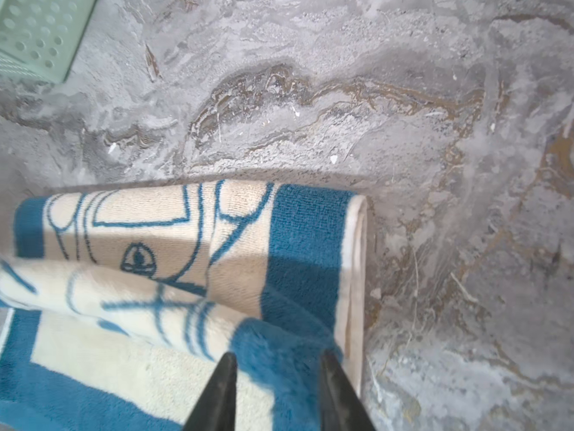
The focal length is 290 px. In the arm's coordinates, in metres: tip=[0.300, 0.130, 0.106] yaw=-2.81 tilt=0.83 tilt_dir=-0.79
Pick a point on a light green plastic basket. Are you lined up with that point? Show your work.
Light green plastic basket: at (11, 24)
Where the gripper would land if lowered straight down: (334, 332)
Error right in the picture: about -0.318 m
Error up in the picture: about 0.278 m
Picture right, in the arm's axes = (cos(yaw), sin(yaw)) = (cos(-2.81), sin(-2.81)) = (-0.946, -0.326)
Picture up, in the arm's axes = (-sin(yaw), cos(yaw)) = (0.326, -0.946)
Move = error right * picture right + error up * picture up = -0.318 * (-0.946, -0.326) + 0.278 * (0.326, -0.946) = (0.391, -0.159) m
Target = tip + move = (0.300, 0.130) + (0.391, -0.159) = (0.691, -0.029) m
Distance to move = sqrt(0.391^2 + (-0.159)^2) = 0.422 m
Lined up (within 0.02 m)? 0.422 >= 0.02, so no
